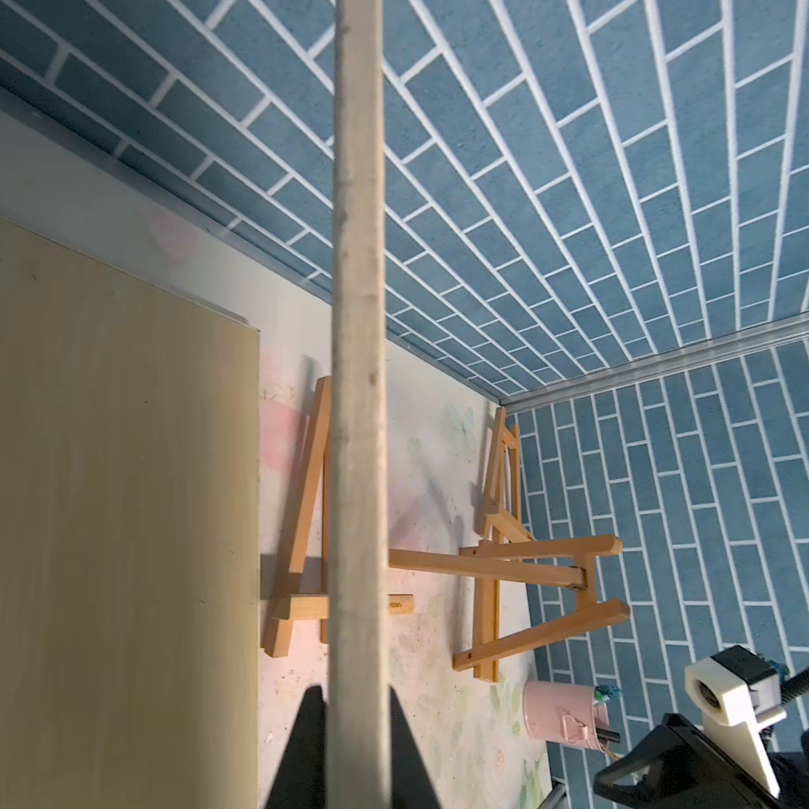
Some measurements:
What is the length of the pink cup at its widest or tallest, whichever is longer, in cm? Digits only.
15.5
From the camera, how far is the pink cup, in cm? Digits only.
78.8
